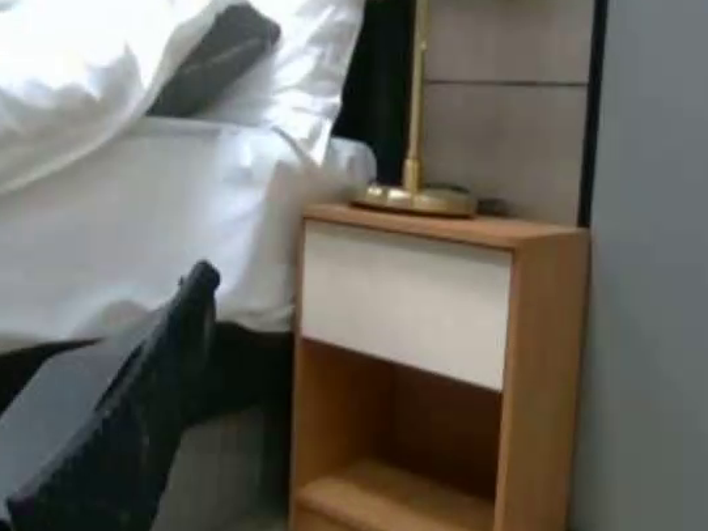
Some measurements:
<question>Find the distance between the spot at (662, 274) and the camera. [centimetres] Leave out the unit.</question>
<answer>96.8</answer>
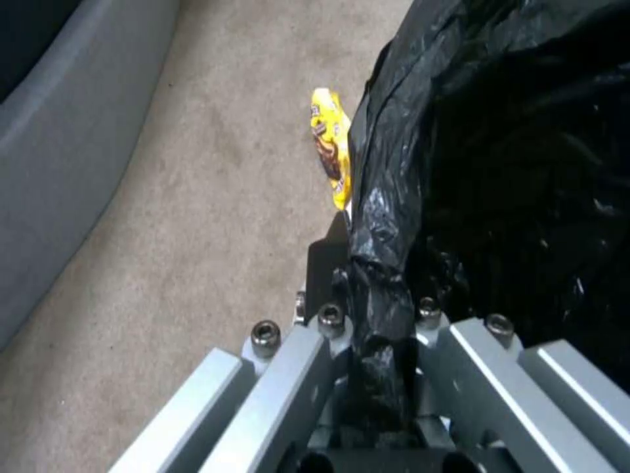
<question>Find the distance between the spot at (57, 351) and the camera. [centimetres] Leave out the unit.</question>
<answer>46.2</answer>
